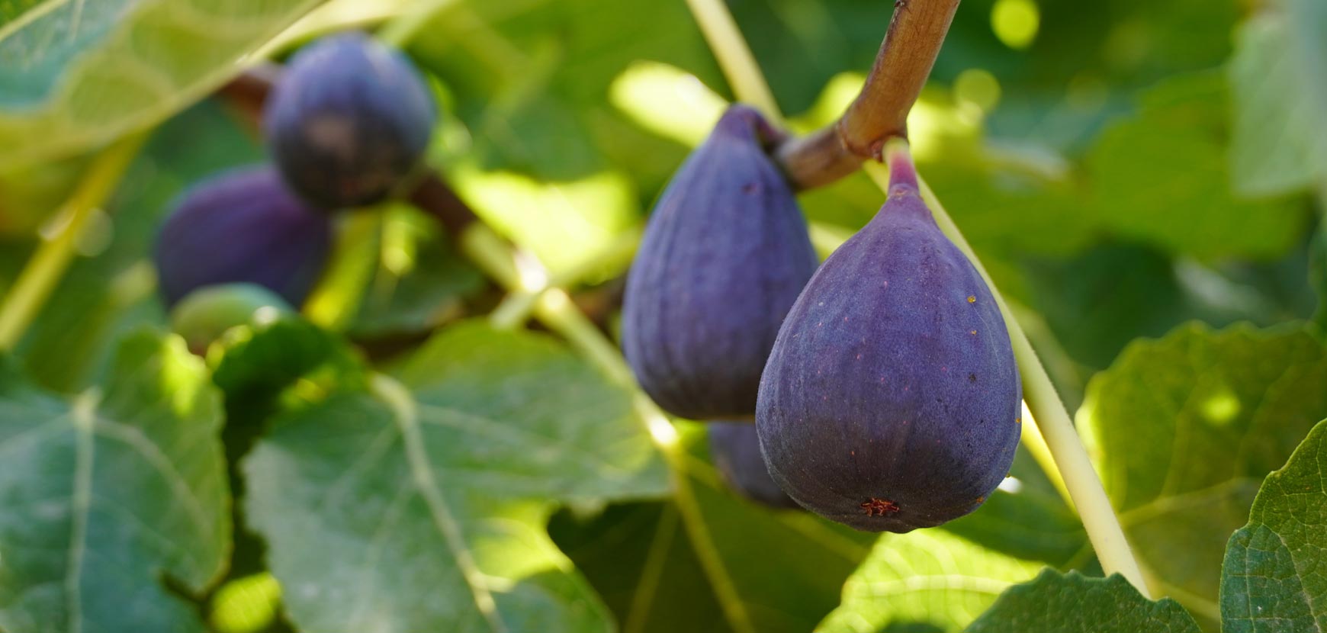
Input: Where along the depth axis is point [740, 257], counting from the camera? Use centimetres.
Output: Maybe 33.5 centimetres.
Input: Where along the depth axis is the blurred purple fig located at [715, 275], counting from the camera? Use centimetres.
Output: Maybe 33.5 centimetres.
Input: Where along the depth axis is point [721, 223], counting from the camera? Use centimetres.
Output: Maybe 33.8 centimetres.
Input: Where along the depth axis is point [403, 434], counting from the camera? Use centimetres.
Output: Maybe 43.3 centimetres.
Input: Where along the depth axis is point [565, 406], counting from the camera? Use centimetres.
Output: Maybe 43.7 centimetres.
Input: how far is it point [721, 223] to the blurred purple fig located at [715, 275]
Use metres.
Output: About 0.010 metres, straight-line.
